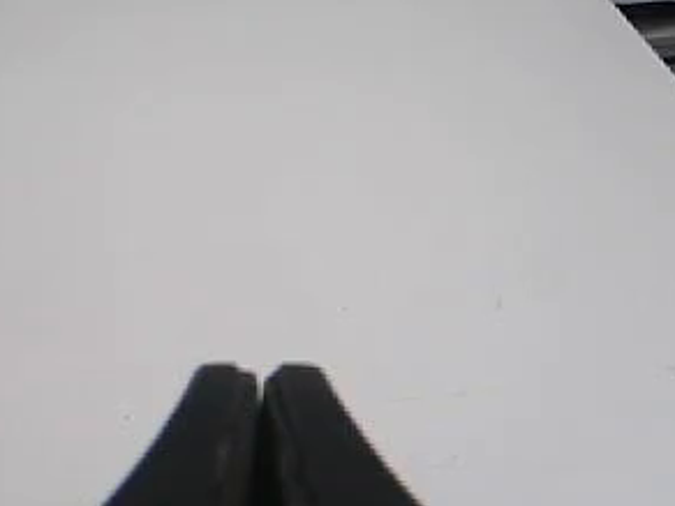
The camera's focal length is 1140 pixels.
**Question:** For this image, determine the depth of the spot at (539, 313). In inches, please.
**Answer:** 16 inches

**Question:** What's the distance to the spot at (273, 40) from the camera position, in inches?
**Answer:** 23 inches

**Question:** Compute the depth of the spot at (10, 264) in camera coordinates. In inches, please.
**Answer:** 17 inches

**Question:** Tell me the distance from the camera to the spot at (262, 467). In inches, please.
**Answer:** 4 inches

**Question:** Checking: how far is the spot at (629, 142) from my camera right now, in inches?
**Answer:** 20 inches

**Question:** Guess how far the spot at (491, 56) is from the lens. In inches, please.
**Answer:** 22 inches

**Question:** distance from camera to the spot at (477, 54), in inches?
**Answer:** 22 inches

